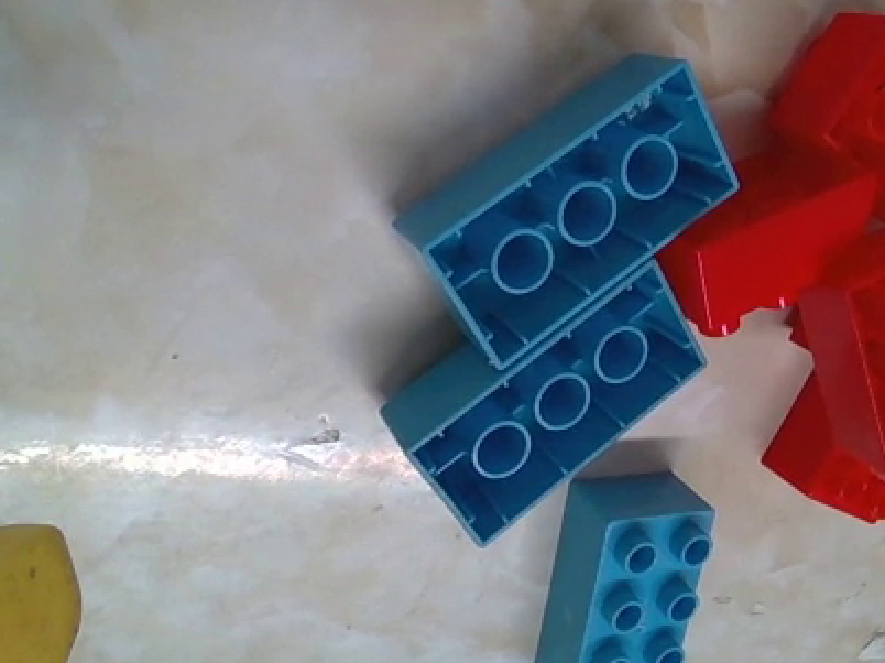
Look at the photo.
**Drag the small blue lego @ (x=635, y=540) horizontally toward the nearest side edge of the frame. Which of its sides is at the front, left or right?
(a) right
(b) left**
a

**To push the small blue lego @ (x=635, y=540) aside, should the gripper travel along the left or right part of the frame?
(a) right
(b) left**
a

